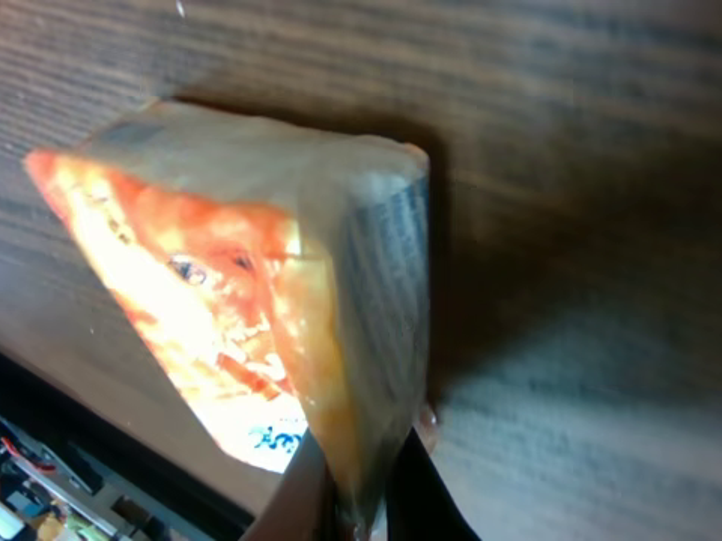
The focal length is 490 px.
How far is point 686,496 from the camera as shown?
7.8cm

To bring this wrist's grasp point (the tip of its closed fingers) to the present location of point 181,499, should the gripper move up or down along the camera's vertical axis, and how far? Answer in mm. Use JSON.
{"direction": "down", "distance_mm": 95}

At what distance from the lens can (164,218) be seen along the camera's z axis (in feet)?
0.22

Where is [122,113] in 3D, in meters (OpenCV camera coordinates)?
(-0.044, -0.029, 0.091)

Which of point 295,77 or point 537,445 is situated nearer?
point 295,77

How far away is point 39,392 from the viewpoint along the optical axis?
31.2 centimetres

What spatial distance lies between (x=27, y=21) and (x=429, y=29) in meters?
0.08

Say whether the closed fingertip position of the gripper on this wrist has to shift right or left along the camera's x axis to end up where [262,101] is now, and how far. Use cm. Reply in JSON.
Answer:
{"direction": "left", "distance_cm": 1.7}

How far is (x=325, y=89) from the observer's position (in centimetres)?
6.5

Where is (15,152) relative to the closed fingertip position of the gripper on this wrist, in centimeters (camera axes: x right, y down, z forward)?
(-9.0, -6.4, 3.0)

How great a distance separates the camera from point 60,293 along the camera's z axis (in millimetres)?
183

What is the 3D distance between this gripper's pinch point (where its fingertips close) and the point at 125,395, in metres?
0.18

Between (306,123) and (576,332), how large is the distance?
4.9cm

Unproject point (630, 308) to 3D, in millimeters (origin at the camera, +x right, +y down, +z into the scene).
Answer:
(35, 5, 62)

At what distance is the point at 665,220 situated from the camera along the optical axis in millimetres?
52

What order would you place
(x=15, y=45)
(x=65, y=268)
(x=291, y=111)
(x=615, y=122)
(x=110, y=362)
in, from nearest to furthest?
(x=615, y=122) → (x=291, y=111) → (x=15, y=45) → (x=65, y=268) → (x=110, y=362)

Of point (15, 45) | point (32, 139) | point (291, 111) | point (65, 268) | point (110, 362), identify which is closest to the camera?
point (291, 111)

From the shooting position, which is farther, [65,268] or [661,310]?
[65,268]

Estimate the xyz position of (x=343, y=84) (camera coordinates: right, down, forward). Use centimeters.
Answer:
(-0.2, -2.4, 6.2)

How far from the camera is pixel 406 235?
0.212 ft

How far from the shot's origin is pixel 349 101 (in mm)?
64

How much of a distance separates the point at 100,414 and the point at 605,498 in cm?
29.0

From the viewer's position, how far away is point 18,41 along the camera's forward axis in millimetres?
93

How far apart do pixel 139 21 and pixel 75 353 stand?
20.1cm

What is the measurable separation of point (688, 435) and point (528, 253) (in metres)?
0.04

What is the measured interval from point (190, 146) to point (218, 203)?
15mm

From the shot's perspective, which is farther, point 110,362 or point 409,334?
point 110,362
